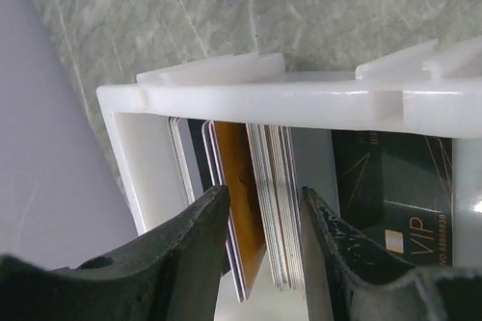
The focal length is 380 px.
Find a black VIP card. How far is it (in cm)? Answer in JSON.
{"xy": [392, 174], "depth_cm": 16.0}
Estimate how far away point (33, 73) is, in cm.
34.9
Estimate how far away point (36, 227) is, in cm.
32.5
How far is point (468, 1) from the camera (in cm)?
12.9
